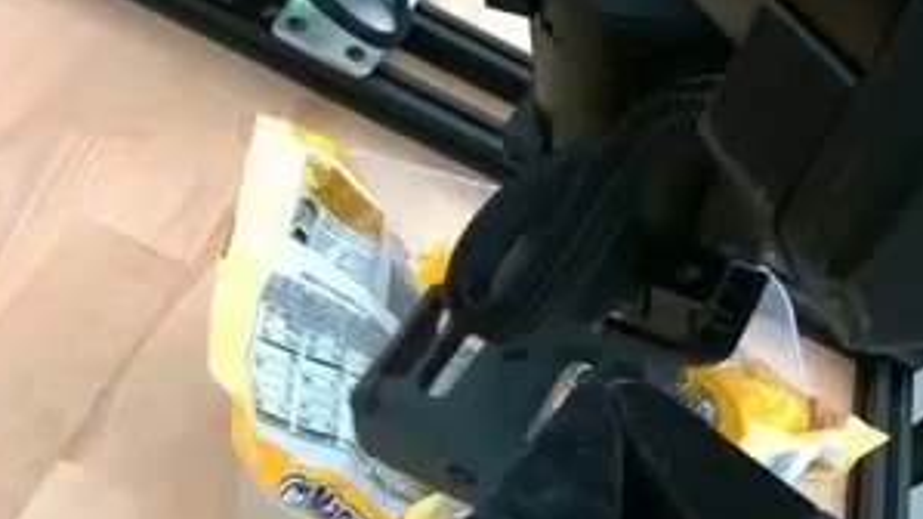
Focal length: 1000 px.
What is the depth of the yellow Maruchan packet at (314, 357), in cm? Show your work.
Actual size ≈ 11.7 cm
Endpoints: (308, 132), (320, 518)
Size in pixels = √((320 − 308)² + (518 − 132)²) = 386 px
Distance = focal length × actual size / size in pixels = 1000 × 11.7 / 386 = 30.3 cm
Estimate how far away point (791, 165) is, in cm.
9.9
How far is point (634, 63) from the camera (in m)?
0.17
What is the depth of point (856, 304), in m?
0.10
